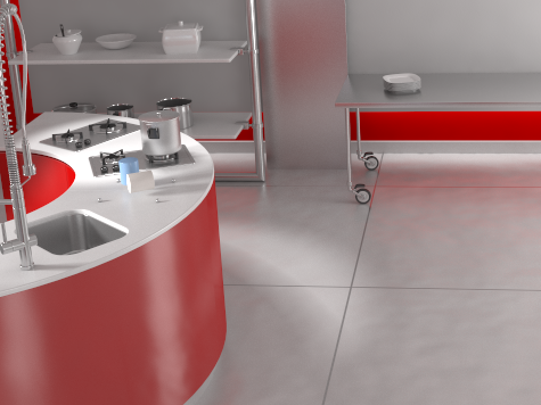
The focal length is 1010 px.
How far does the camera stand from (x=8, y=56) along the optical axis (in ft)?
22.6

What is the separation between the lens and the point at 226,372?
15.1 feet

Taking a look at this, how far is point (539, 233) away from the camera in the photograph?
5.80 metres

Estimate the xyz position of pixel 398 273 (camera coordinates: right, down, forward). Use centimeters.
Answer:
(69, 38, 544)

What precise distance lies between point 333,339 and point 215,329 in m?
0.64

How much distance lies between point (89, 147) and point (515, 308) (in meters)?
2.23

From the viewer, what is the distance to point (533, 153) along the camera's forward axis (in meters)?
7.11

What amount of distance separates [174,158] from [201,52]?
204 centimetres

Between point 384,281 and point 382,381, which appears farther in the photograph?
point 384,281

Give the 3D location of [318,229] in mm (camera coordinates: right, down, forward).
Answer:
(289, 159, 6077)

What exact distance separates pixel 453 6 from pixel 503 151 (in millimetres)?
1202

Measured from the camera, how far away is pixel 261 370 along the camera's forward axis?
461 centimetres

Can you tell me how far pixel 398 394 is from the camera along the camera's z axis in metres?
4.34

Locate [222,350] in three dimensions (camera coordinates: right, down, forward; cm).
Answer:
(-22, 69, 480)

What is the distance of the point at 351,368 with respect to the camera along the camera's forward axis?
180 inches

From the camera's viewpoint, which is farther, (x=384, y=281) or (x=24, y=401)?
(x=384, y=281)

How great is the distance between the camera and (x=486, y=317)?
491cm

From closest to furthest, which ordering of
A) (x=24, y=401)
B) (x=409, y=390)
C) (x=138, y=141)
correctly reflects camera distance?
(x=24, y=401) → (x=409, y=390) → (x=138, y=141)

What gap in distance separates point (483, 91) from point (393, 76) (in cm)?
59

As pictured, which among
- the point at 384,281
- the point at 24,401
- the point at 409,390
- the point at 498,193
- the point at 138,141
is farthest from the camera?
the point at 498,193

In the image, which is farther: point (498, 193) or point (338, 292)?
point (498, 193)

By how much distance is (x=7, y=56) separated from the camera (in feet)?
22.6

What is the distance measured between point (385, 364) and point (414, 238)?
1.42m
